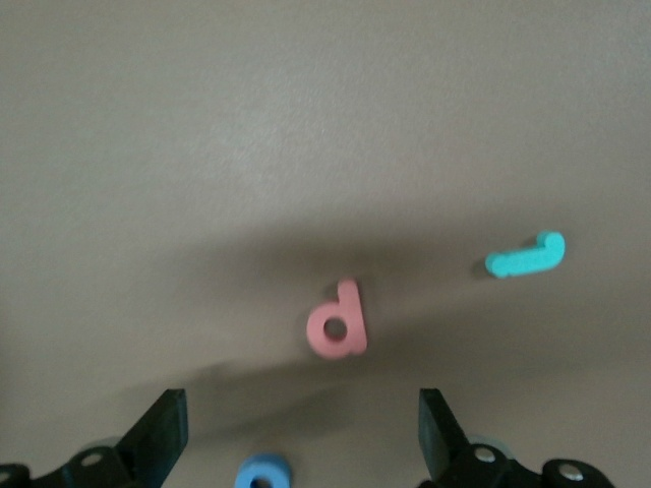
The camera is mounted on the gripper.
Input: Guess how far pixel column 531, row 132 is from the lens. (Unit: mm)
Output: 170mm.
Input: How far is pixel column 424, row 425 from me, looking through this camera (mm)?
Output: 140mm.
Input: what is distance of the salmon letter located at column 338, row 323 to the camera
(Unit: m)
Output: 0.178m.
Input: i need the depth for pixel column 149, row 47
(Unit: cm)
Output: 16.1cm.
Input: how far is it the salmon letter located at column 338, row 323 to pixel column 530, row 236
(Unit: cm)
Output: 9.5cm.
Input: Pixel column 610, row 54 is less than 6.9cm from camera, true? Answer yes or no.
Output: No.
